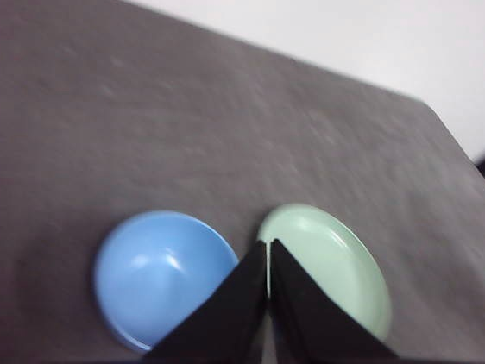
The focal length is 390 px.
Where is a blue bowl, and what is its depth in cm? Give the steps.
Position in the image: (163, 260)
Endpoints: (103, 315), (205, 224)
Apparent span = √((205 − 103)² + (315 − 224)²) = 137 px
True span ≈ 13.3 cm
Depth = focal length × true span / apparent span = 390 × 13.3 / 137 = 37.9 cm
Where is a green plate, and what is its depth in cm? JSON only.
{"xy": [337, 260], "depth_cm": 55.2}
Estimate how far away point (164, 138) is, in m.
0.54
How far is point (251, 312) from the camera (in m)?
0.08
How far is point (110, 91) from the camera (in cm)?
54.2
